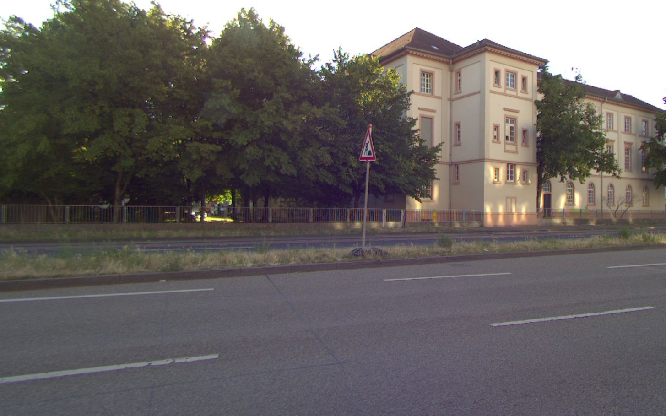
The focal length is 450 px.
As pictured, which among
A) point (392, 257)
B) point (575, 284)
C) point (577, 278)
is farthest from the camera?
point (392, 257)

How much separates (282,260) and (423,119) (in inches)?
1086

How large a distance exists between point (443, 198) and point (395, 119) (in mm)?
10073

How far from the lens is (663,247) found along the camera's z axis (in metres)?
14.1

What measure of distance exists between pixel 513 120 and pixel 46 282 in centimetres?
3281

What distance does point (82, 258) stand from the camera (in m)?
8.57

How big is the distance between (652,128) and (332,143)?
4293 cm

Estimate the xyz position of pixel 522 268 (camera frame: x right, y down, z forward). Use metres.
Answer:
(4.15, 1.27, 9.52)

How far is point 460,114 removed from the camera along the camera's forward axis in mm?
34170

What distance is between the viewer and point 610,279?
26.5 feet

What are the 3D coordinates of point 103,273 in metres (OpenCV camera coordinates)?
(-3.80, 1.04, 8.02)

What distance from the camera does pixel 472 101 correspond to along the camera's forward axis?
33.0 metres

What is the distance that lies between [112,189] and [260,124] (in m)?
12.2

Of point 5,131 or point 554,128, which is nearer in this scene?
point 5,131

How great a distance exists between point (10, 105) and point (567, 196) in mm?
44061

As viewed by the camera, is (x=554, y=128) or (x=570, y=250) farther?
(x=554, y=128)

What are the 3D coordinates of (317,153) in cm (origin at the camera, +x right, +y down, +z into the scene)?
(-73, -270, 2322)

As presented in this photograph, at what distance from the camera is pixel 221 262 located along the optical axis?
30.5 feet

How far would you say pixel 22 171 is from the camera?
23.1 meters

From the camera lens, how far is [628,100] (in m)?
46.6

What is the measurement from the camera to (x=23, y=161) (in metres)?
22.3

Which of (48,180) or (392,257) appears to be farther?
(48,180)

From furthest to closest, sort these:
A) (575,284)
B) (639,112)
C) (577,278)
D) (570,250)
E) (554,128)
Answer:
(639,112) → (554,128) → (570,250) → (577,278) → (575,284)
